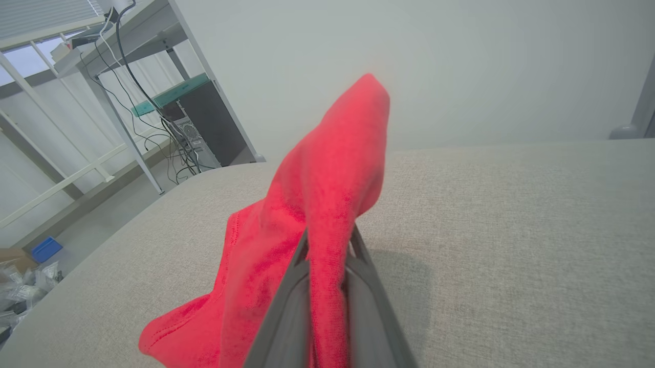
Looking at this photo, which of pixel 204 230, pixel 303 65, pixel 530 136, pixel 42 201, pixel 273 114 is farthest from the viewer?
pixel 42 201

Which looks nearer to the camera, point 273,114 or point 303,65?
point 303,65

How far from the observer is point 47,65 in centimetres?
150.3

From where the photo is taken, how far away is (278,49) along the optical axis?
616 millimetres

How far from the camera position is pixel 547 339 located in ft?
0.46

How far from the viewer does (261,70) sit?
0.67 metres

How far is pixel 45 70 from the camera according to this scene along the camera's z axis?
4.977 ft

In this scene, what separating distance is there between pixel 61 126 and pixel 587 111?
8.351ft

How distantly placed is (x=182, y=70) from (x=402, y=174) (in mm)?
1758

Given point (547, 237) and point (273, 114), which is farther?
point (273, 114)

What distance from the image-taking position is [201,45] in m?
0.70

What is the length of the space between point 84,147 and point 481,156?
233.6cm

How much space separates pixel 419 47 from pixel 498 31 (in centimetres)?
13.5

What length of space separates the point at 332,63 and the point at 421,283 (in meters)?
0.56

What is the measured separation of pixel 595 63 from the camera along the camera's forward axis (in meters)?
0.40

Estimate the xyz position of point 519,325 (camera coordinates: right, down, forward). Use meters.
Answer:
(0.117, 0.073, 0.149)

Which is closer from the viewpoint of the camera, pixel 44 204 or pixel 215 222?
pixel 215 222

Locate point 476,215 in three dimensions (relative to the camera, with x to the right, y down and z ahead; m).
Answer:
(0.135, 0.010, 0.227)

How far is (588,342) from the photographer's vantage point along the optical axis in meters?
0.13

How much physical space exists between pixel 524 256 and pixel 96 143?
2.42m

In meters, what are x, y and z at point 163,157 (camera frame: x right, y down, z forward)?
(-1.256, -0.368, 1.927)

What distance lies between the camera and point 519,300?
16.0 centimetres

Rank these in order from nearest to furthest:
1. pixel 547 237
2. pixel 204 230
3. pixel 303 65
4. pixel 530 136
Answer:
pixel 547 237, pixel 204 230, pixel 530 136, pixel 303 65
